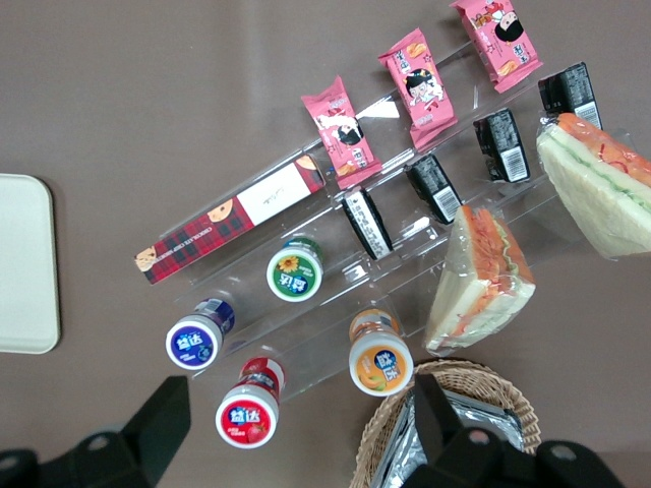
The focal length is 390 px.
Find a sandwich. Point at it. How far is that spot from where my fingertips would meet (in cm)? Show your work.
Where the fingertips would meet: pixel (305, 379), depth ≈ 15.5 cm
Sandwich: pixel (486, 285), depth ≈ 30.2 cm
Forward = object depth - fingertip depth = 30.2 - 15.5 = 14.7 cm
Right of the fingertips ≈ 13.1 cm
Down from the fingertips ≈ -2.2 cm
Total distance = sqrt(forward^2 + right^2 + down^2) = sqrt(14.7^2 + 13.1^2 + (-2.2)^2) = 19.8 cm
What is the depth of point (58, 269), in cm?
57.6
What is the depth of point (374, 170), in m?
0.485
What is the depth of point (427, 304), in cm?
56.0
